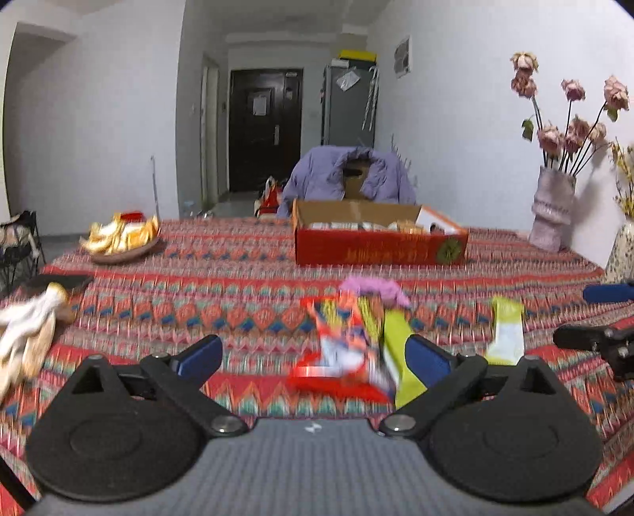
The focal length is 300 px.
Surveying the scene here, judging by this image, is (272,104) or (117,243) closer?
(117,243)

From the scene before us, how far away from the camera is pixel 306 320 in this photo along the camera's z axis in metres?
0.366

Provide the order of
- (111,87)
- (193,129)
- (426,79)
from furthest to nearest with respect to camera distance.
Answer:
(193,129) > (111,87) > (426,79)

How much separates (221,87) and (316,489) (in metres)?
4.801

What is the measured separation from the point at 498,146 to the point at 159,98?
273.2 cm

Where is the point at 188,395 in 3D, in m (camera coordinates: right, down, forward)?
(-0.035, 0.036, 0.070)

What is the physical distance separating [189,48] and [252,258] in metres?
3.022

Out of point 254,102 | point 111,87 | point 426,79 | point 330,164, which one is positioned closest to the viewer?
point 330,164

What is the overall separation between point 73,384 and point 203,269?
0.433 metres

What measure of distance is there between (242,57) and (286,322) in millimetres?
4966

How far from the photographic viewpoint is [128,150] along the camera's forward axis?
2.334 metres

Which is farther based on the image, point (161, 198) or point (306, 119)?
point (306, 119)

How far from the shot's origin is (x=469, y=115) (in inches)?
48.20

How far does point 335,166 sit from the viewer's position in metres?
1.297

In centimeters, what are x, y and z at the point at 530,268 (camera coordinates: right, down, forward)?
(49.0, 0.8, 54.4)

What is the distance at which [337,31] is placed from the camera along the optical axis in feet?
10.639

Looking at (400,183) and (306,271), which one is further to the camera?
(400,183)

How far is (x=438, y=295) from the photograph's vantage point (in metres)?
0.431

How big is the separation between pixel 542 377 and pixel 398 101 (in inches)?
103.56

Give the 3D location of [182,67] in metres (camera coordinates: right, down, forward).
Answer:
(-1.282, -1.898, 2.187)

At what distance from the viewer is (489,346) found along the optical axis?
315mm

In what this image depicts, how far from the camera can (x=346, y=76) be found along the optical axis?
2641 millimetres

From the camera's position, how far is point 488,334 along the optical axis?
13.29 inches
